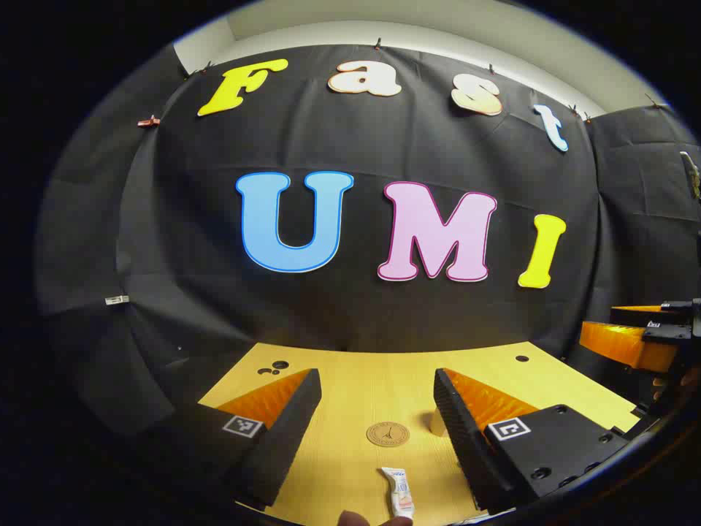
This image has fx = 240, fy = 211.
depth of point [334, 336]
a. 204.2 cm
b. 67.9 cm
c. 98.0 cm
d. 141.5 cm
b.
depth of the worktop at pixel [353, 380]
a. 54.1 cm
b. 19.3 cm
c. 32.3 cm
a.
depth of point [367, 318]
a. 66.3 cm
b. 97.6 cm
a.
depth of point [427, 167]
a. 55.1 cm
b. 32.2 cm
a.
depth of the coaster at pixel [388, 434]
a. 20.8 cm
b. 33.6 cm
b.
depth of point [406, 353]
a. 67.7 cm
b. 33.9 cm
a.
